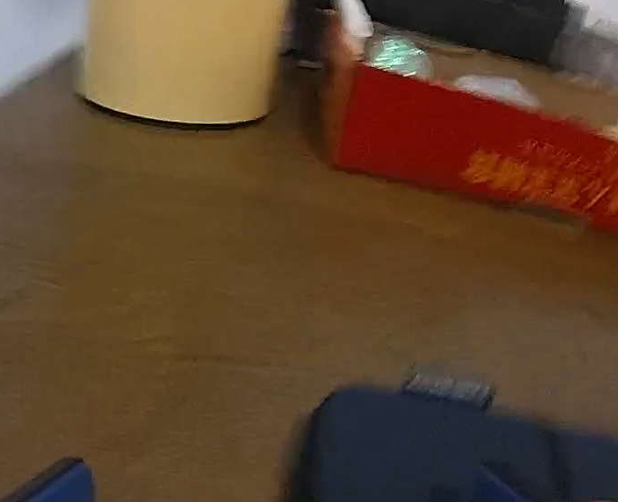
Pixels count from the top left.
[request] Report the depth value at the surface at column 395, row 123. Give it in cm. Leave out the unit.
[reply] 40.7
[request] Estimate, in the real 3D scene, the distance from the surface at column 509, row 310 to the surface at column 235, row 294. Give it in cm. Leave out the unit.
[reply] 13.3
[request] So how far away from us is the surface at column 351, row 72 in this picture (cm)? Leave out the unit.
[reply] 39.9
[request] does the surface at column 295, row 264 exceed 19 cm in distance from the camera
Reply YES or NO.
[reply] YES
